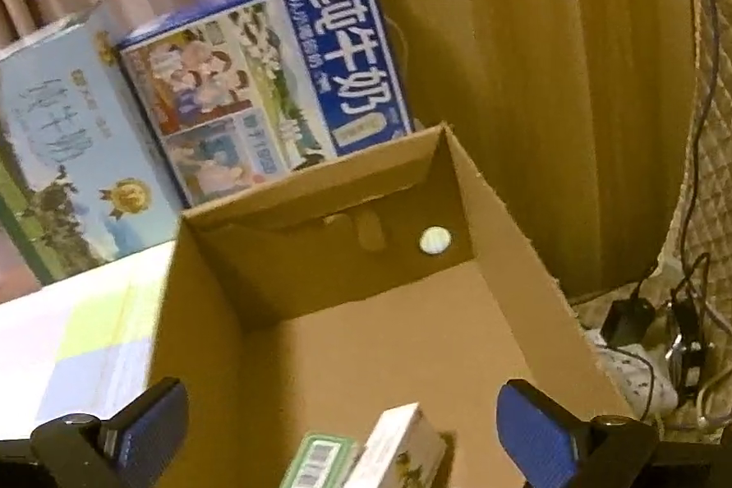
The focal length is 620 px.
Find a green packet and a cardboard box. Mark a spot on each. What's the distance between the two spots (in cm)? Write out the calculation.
Green packet: pixel (324, 461), depth ≈ 33.0 cm
Cardboard box: pixel (255, 86), depth ≈ 64.6 cm
Offset across the image ≈ 30.3 cm
Depth offset = 64.6 - 33.0 = 31.6 cm
Straight-line distance = sqrt(offset across the image^2 + depth offset^2) = sqrt(30.3^2 + 31.6^2) = 43.8 cm
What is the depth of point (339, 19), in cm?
60.9
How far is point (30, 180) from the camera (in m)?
0.625
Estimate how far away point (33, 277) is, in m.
0.691
